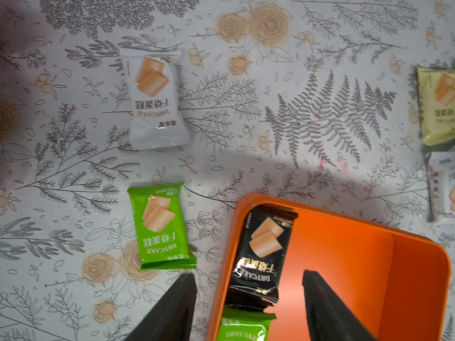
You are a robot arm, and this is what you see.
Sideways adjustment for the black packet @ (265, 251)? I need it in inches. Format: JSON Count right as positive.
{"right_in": 0.7}
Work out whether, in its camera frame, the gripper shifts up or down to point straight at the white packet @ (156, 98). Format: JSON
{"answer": "up"}
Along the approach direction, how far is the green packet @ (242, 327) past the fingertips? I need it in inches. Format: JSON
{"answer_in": 1.1}
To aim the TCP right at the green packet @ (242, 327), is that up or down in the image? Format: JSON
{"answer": "down"}
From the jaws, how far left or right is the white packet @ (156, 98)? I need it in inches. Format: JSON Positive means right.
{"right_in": -3.2}
